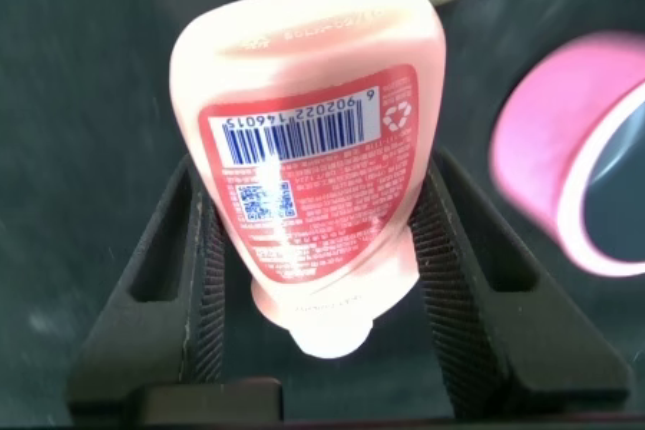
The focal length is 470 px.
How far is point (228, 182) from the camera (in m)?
0.090
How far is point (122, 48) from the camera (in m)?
0.167
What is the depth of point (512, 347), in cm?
6.7
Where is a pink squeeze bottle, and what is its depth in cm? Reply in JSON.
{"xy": [308, 63], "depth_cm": 7.5}
